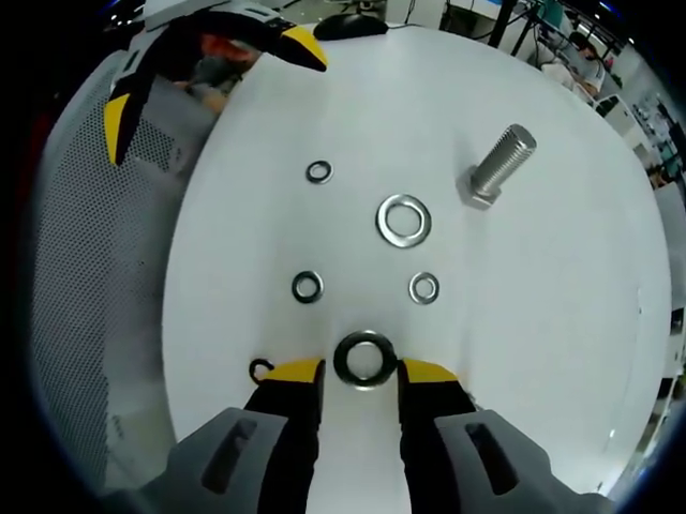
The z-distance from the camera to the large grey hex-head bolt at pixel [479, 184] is 0.125 meters.
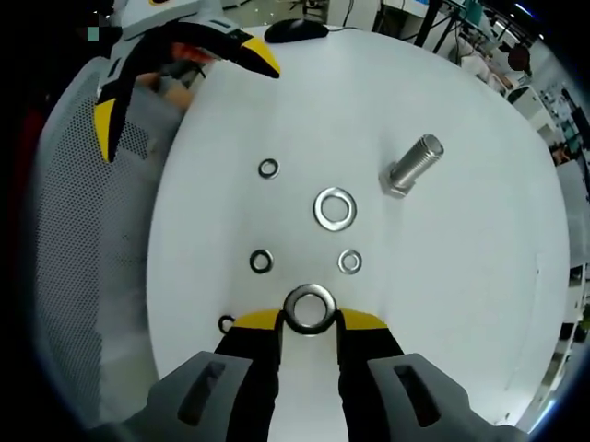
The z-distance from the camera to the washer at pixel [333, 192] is 0.161 meters.
